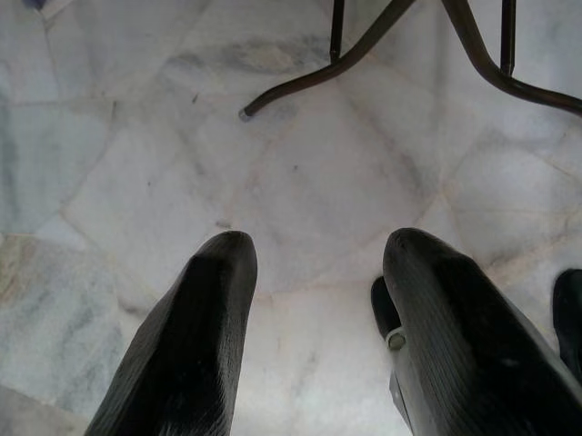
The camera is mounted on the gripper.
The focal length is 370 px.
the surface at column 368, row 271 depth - 26.7 inches
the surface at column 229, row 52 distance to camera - 32.4 inches
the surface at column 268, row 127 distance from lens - 30.0 inches
